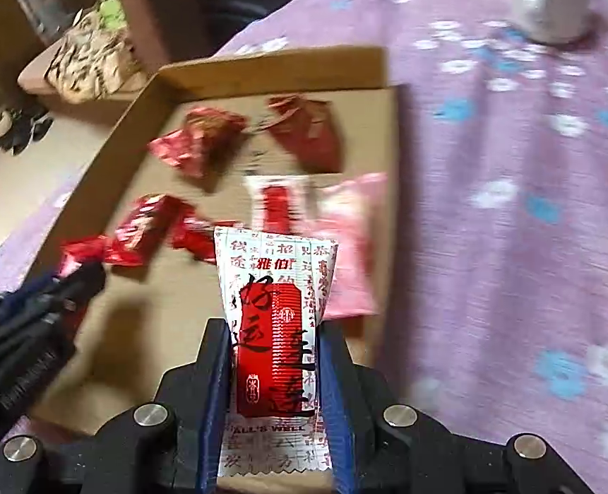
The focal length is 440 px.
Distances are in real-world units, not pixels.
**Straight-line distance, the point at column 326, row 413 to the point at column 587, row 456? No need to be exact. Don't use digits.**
fourteen centimetres

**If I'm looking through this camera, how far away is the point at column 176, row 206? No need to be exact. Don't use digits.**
twenty-eight centimetres

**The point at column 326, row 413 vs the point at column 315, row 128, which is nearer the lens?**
the point at column 326, row 413

